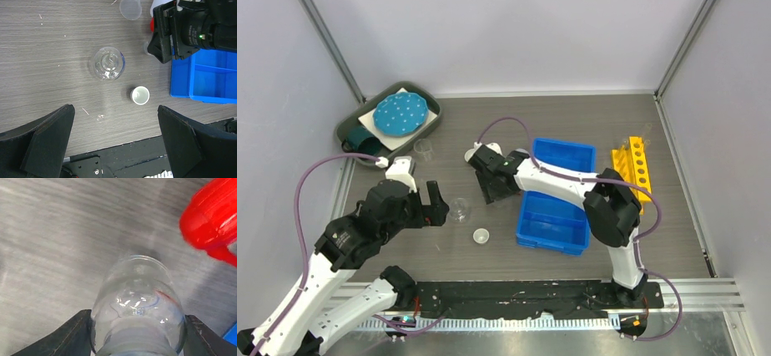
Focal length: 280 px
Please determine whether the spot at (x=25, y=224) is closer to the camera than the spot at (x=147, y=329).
no
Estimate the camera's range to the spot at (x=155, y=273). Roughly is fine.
16 centimeters
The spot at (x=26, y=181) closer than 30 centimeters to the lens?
yes
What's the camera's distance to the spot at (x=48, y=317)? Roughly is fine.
21 centimeters
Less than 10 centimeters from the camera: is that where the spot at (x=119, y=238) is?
no
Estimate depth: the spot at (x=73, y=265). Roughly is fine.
20 centimeters
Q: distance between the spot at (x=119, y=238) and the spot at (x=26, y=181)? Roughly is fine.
7 centimeters
